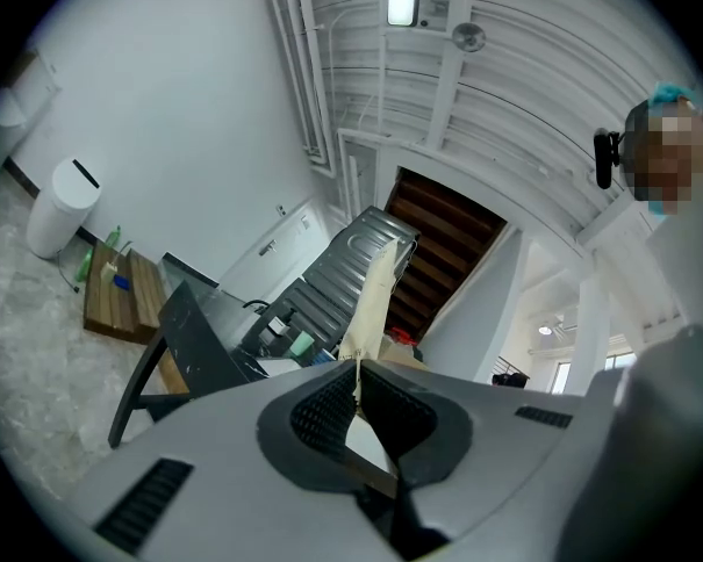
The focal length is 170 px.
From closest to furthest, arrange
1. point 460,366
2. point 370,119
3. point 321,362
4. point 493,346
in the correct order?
point 321,362 → point 493,346 → point 460,366 → point 370,119

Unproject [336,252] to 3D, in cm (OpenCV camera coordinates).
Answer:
(-10.8, -20.3, 123.3)

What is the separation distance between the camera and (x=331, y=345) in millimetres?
1008

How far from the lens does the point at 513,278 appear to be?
40.13 inches

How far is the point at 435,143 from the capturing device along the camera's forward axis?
3.990 feet

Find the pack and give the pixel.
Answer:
[375, 300]

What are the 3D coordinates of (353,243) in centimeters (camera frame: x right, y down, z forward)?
(1.6, -27.4, 125.2)

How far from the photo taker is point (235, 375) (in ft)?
0.94

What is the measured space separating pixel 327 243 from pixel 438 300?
264.3 centimetres

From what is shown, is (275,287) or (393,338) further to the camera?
(275,287)

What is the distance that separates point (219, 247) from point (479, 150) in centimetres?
298.9

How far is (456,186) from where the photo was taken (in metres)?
1.34

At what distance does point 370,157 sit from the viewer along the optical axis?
186.9cm

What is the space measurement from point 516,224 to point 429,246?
36.78 inches

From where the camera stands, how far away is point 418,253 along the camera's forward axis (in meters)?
2.04

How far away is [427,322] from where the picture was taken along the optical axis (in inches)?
94.76

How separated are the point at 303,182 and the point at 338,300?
7.047 ft

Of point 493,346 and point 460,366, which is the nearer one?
point 493,346
